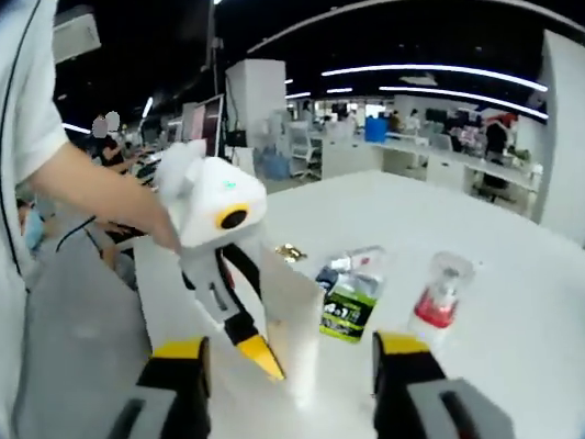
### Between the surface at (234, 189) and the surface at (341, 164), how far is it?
around 302.0 centimeters

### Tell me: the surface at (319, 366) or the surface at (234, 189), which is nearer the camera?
the surface at (234, 189)

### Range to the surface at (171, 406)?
around 4.6 centimeters

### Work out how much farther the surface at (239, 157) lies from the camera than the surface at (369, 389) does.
around 202.9 centimeters

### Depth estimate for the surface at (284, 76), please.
around 441.2 centimeters

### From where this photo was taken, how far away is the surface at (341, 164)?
around 299.6 centimeters

